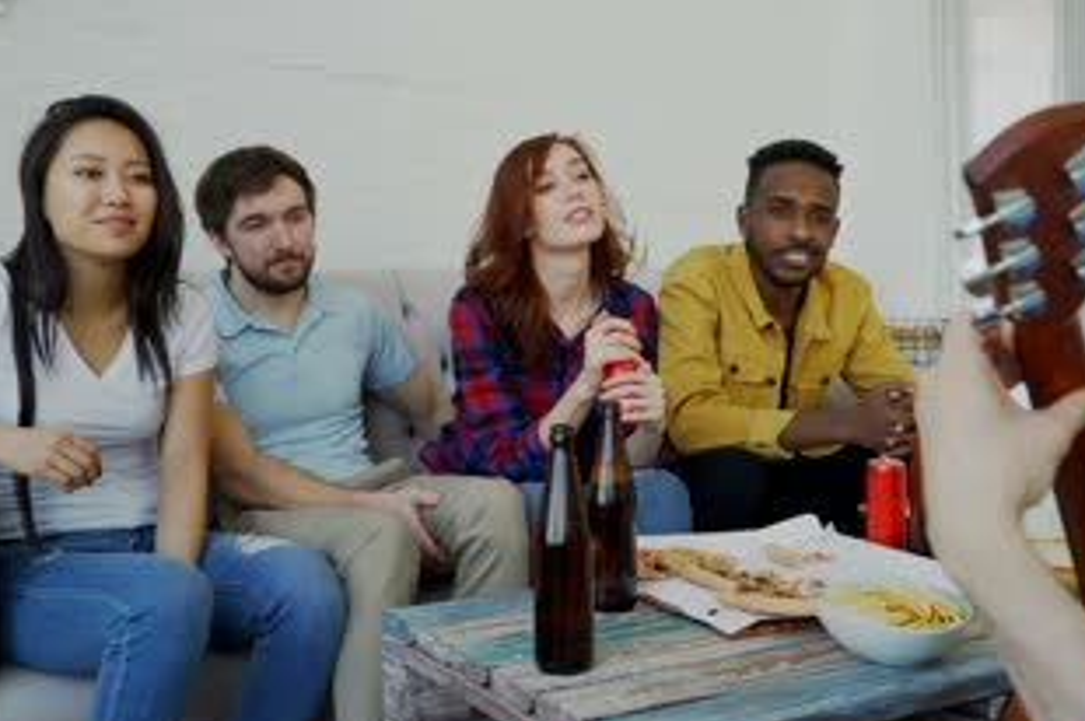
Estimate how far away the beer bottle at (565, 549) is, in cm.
125.3
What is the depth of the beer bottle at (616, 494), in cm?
144.1
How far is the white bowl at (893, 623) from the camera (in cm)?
126.3
